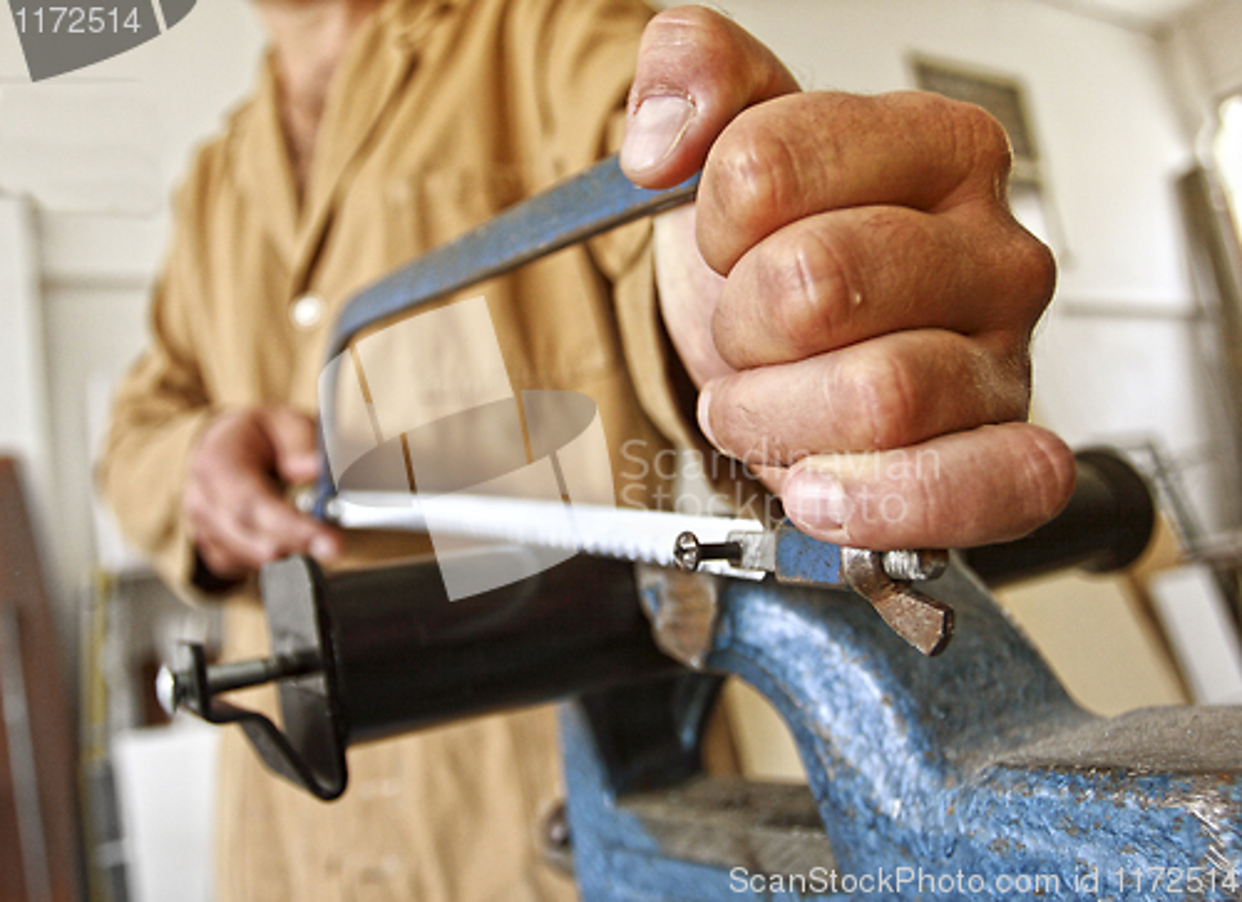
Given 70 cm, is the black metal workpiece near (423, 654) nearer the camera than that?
Yes
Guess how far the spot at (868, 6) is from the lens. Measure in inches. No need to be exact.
Roughly 16 in
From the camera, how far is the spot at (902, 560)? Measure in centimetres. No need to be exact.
Roughly 38 cm
